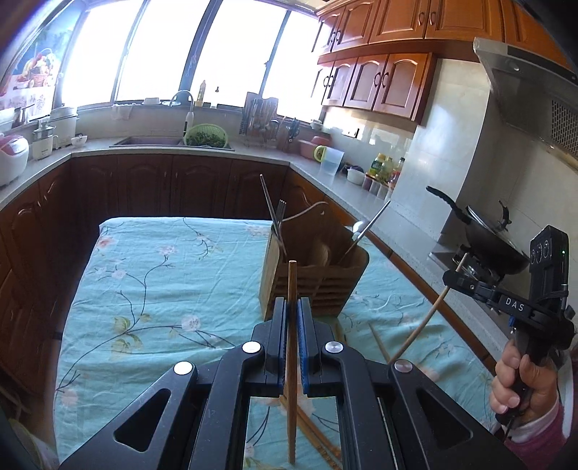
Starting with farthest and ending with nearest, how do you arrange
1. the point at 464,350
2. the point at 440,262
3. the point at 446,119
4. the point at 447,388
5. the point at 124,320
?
the point at 446,119 > the point at 440,262 > the point at 464,350 > the point at 447,388 > the point at 124,320

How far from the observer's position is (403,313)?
441 millimetres

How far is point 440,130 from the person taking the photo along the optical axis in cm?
72.3

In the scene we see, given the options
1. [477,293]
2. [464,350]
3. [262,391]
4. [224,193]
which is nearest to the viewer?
[262,391]

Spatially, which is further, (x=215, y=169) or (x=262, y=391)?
(x=215, y=169)

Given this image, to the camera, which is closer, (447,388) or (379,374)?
(379,374)

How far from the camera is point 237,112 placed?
1451 millimetres

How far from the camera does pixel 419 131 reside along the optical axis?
831 mm

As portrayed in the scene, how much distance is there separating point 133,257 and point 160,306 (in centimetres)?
14.4

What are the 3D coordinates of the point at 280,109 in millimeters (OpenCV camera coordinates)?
(-107, -1243, 1717)

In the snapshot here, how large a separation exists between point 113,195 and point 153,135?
0.626m

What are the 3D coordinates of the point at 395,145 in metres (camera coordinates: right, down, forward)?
(0.659, -0.659, 1.216)

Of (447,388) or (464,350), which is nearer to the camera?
(447,388)

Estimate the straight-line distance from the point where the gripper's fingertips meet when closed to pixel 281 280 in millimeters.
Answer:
173

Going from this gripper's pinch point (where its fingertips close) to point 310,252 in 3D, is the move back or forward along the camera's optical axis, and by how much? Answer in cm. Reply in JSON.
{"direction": "forward", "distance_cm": 21.9}

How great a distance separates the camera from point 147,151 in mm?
940

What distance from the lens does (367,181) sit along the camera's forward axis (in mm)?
1191

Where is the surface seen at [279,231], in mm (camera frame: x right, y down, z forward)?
(-17, -22, 294)

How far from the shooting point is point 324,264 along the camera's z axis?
30.9 cm

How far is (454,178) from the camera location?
2.302 feet

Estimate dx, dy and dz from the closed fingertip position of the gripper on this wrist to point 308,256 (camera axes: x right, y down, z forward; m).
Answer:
(0.025, -0.020, 0.220)

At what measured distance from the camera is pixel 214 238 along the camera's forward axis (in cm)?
49.5

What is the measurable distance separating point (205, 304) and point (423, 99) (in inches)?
45.94

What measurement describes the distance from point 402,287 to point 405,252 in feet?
0.436

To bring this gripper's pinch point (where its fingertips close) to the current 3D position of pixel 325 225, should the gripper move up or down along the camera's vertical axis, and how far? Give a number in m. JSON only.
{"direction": "up", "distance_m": 0.069}

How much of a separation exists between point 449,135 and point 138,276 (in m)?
1.150

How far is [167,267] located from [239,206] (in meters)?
1.048
